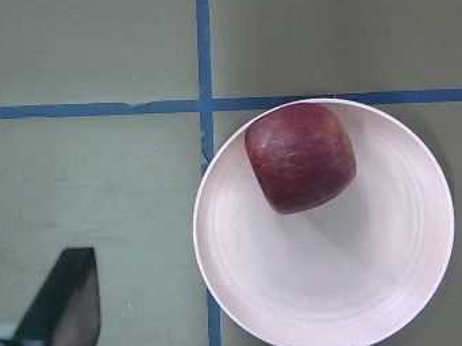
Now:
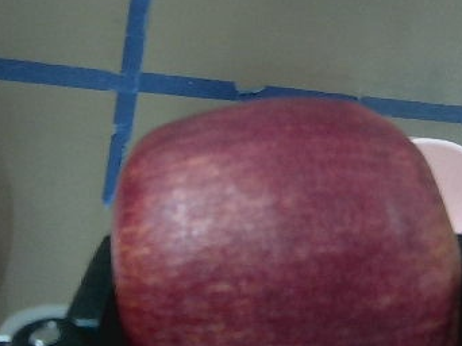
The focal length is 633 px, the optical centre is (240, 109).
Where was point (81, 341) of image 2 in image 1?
on the gripper
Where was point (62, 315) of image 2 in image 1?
on the gripper
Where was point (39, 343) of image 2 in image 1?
on the gripper
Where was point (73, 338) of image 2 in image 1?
on the gripper
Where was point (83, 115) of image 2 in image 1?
out of view
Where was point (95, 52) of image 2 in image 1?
out of view
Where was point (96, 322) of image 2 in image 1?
on the gripper
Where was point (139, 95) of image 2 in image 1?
out of view
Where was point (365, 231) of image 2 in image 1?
moved
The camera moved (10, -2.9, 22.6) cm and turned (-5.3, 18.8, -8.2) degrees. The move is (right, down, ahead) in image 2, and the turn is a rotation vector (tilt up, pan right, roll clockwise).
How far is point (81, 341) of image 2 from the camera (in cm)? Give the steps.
Match in image 1: it moves with the camera, so can't triangulate
Estimated depth ~ 10.6 cm
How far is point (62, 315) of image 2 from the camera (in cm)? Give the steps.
Match in image 1: it moves with the camera, so can't triangulate
Estimated depth ~ 11.4 cm
